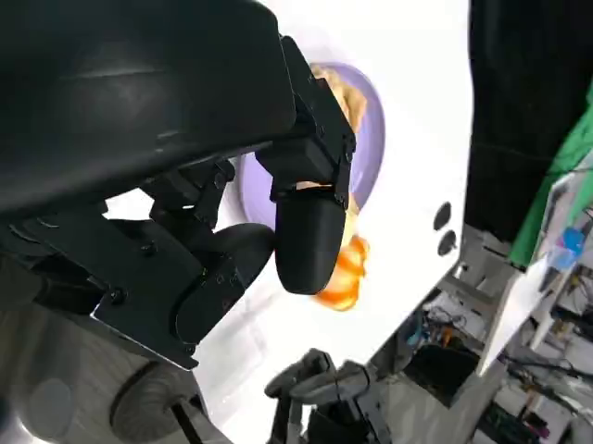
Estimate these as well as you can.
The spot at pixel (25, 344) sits 0.410m from the camera.
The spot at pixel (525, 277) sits 1.148m from the camera.
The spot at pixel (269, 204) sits 0.371m from the camera.
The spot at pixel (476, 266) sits 2.959m from the camera.
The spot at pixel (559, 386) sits 2.319m from the camera.
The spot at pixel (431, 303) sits 2.663m from the camera.
